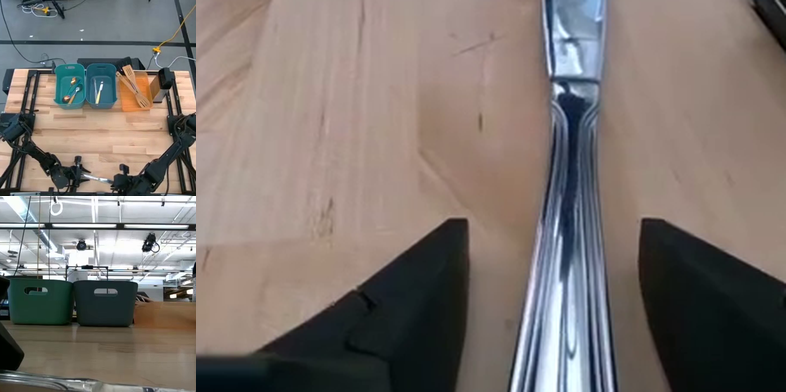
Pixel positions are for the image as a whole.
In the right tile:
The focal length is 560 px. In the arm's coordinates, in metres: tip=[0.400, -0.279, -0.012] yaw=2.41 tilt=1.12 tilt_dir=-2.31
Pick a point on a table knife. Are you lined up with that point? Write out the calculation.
Table knife: pixel (565, 182)
Spot straight below the gripper: (556, 249)
Error right in the image ≈ 0.000 m
Error up in the image ≈ 0.003 m
Image right, in the arm's axes = (cos(yaw), sin(yaw)) = (cos(2.41), sin(2.41)) = (-0.744, 0.668)
Image up, in the arm's axes = (-sin(yaw), cos(yaw)) = (-0.668, -0.744)
Move = error right × image right + error up × image up = 0.000 × (-0.744, 0.668) + 0.003 × (-0.668, -0.744) = (-0.002, -0.002) m
Goal = tip + move = (0.400, -0.279) + (-0.002, -0.002) = (0.398, -0.281) m
Length of the move = √((-0.002)² + (-0.002)²) = 0.003 m
Lined up (within 0.02 m)? 0.003 < 0.02, so yes
